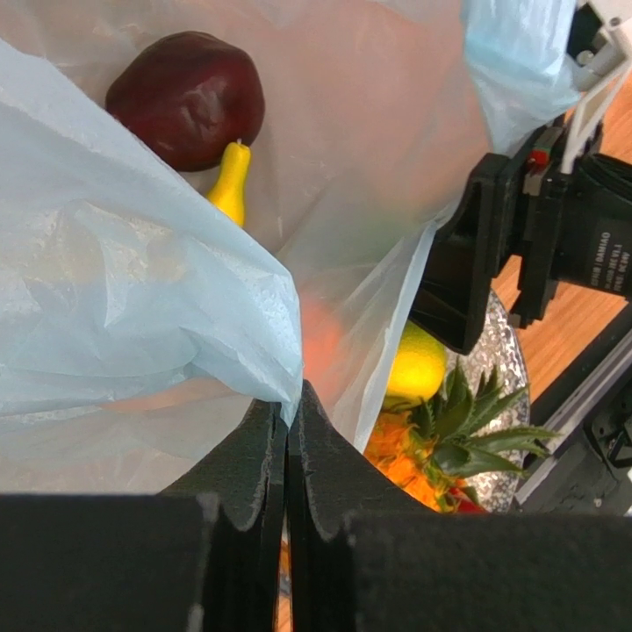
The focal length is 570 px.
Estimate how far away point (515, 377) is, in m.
0.441
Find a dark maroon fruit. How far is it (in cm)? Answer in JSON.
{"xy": [187, 90], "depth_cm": 29.8}
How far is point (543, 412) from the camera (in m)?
0.505
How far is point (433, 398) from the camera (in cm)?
36.3
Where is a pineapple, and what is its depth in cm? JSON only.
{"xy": [428, 448], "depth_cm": 31.8}
